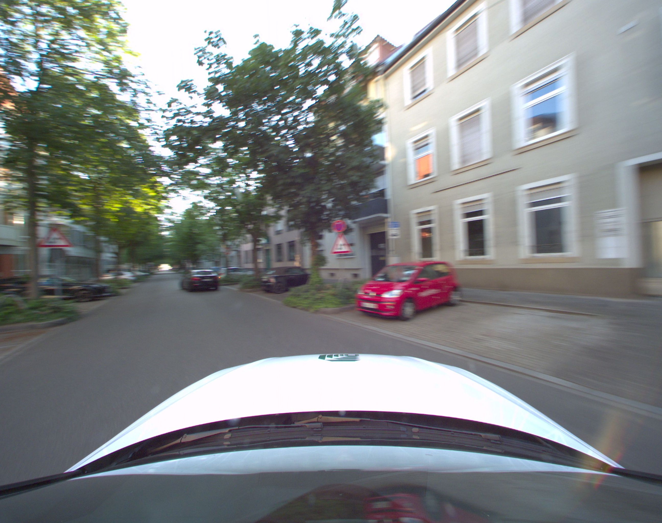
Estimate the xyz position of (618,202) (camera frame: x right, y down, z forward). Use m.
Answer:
(8.08, -1.62, 7.08)

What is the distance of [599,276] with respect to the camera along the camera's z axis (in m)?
7.40

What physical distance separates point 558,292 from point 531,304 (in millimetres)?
2095

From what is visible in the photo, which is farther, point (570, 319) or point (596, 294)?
point (596, 294)

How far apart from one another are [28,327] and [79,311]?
7.16 ft

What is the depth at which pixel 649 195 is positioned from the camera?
7.00 metres

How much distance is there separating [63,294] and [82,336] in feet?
34.7

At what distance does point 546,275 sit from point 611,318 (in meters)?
3.37

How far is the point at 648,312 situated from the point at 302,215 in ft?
30.0

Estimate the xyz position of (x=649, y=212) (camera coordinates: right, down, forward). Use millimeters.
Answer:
(8919, -1340, 7036)

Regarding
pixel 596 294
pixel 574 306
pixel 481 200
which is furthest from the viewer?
pixel 481 200

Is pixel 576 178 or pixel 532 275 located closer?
pixel 576 178

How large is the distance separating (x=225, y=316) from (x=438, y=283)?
6555mm

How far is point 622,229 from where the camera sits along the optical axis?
705 cm

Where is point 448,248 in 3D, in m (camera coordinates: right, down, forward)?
(5.19, -0.51, 11.37)

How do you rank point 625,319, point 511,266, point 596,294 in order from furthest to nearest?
point 511,266 → point 596,294 → point 625,319

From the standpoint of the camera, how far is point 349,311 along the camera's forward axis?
8.01 metres

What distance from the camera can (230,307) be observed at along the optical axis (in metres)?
9.52

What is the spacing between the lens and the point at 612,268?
7.19 meters

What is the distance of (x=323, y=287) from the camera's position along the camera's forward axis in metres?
9.17

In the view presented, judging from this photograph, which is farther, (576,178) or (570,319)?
(576,178)

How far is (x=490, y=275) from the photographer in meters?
9.89

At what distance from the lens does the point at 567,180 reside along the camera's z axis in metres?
7.97
